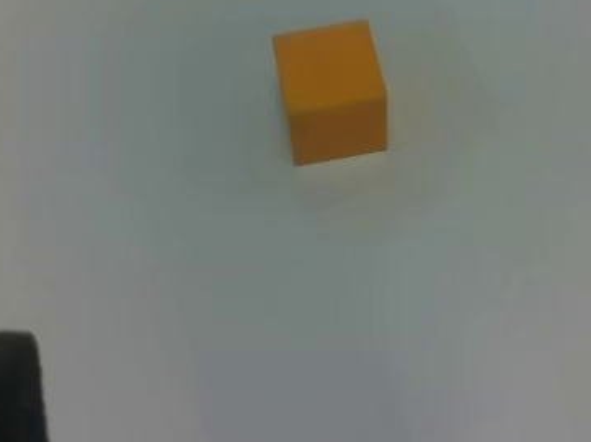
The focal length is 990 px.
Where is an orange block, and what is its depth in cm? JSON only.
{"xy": [333, 87], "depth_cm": 37.1}
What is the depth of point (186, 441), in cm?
34.1
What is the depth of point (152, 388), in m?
0.352
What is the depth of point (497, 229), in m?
0.380
